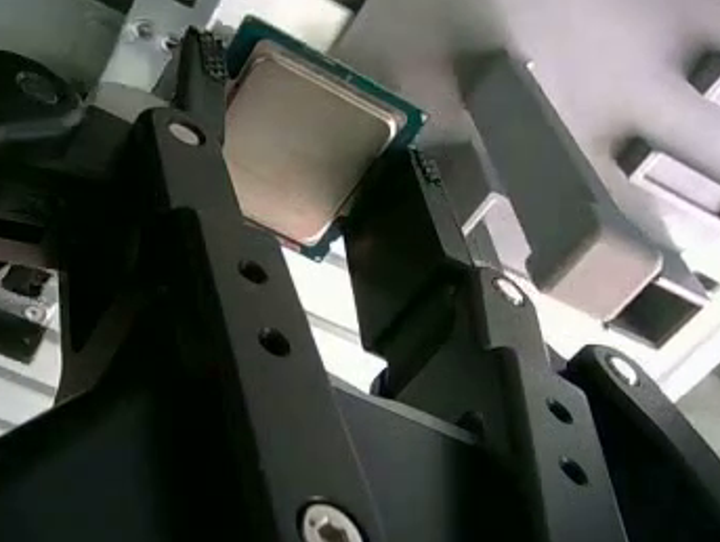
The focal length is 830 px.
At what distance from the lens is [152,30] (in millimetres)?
173

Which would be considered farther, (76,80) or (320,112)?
(76,80)

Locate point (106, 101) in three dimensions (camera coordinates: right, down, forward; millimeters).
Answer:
(-37, -25, 117)

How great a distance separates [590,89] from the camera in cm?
37.7

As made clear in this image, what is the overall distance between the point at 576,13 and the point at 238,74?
25.4 cm

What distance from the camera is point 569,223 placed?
263 millimetres

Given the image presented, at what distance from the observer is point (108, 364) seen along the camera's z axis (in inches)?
3.81

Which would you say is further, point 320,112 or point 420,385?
point 320,112

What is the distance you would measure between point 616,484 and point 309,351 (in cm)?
5.1

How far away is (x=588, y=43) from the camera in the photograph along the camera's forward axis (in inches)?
14.32

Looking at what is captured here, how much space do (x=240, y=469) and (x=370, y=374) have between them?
413 millimetres

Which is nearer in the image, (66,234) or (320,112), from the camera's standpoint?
(66,234)

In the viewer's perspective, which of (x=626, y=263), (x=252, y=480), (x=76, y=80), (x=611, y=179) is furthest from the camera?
(x=611, y=179)

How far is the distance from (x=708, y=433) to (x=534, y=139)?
169.9cm

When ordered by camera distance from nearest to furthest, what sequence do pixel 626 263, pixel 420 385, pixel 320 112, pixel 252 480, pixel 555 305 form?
pixel 252 480, pixel 420 385, pixel 320 112, pixel 626 263, pixel 555 305

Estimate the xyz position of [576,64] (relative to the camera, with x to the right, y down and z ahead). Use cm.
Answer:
(9.3, -9.0, 36.9)

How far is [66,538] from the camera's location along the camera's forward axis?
61mm

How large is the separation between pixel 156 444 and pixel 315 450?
0.54 inches

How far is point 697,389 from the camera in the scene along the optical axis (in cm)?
176.7

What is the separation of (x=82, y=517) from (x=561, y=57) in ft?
1.118

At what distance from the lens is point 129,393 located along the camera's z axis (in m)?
0.075

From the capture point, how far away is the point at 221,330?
0.078 m

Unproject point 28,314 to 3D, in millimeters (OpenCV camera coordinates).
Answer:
(-91, 12, 221)
